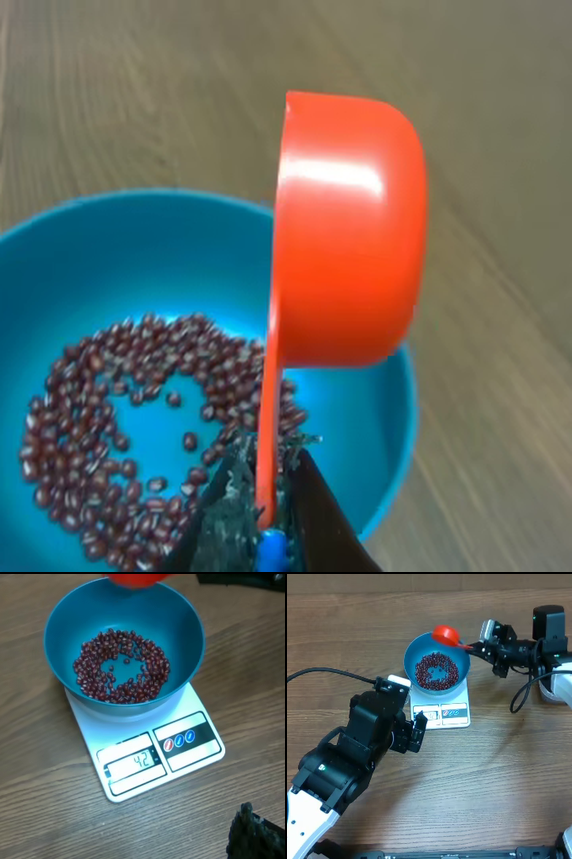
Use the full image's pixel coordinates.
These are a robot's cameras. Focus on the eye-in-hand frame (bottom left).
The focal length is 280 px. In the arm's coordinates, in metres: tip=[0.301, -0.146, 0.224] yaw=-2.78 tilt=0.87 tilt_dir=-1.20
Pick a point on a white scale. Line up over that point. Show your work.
White scale: at (189, 750)
Going straight down, the gripper lands at: (106, 839)
Offset right in the image ≈ 0.097 m
Offset up in the image ≈ 0.097 m
Image right, in the arm's axes = (cos(yaw), sin(yaw)) = (cos(-2.78), sin(-2.78)) = (-0.935, -0.354)
Image up, in the arm's axes = (-sin(yaw), cos(yaw)) = (0.354, -0.935)
Move = offset right * image right + offset up * image up = 0.097 * (-0.935, -0.354) + 0.097 * (0.354, -0.935) = (-0.056, -0.125) m
Target = tip + move = (0.301, -0.146) + (-0.056, -0.125) = (0.245, -0.271) m
Length of the move = sqrt((-0.056)^2 + (-0.125)^2) = 0.137 m
Already lined up (within 0.02 m)? 0.137 >= 0.02, so no
